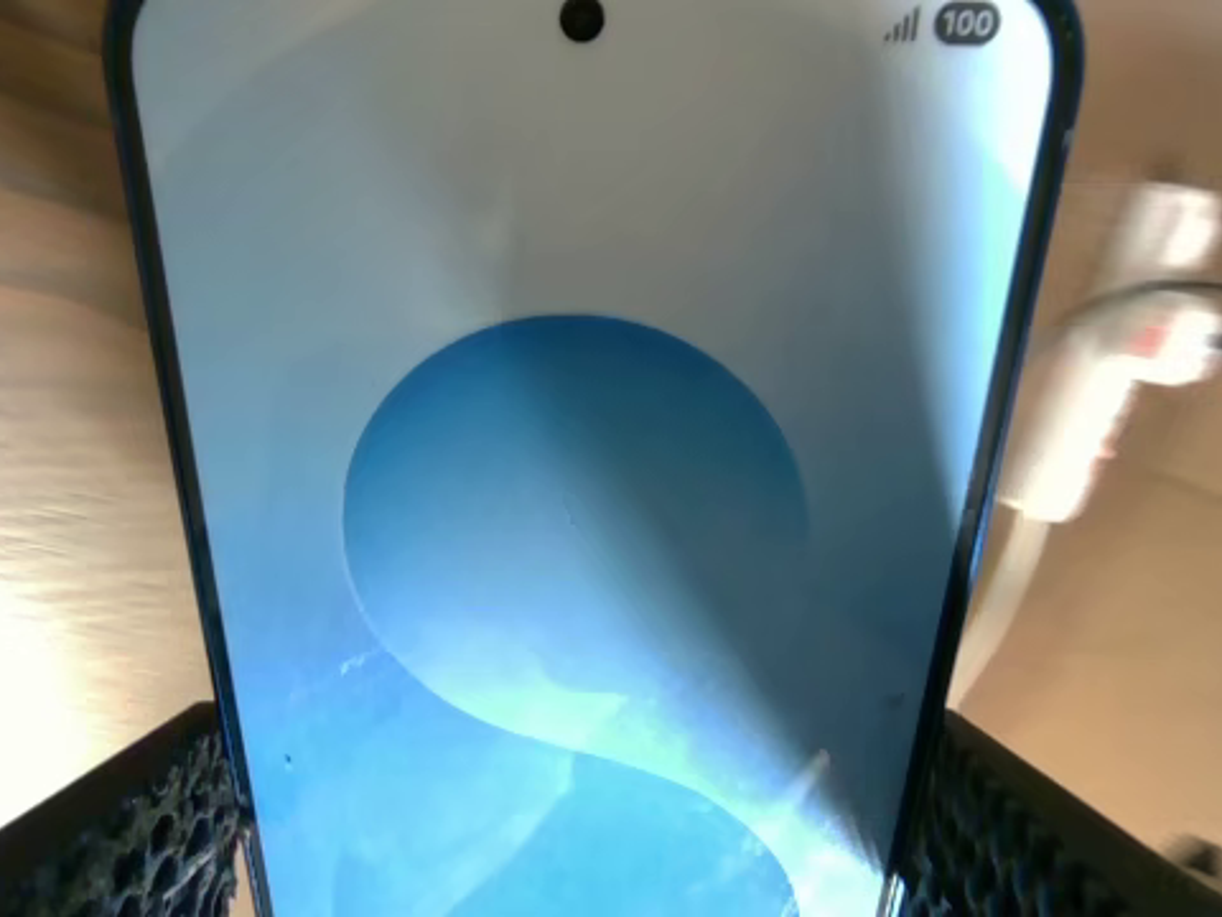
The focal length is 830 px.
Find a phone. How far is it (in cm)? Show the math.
Pixel: (594, 253)
Edges: (176, 458), (996, 458)
Apparent size = 996 - 176 = 820 px
True size ~ 7.8 cm
Depth = focal length * true size / apparent size = 830 * 7.8 / 820 = 7.9 cm
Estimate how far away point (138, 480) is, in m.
0.16
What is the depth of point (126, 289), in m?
0.14
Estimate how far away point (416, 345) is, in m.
0.07
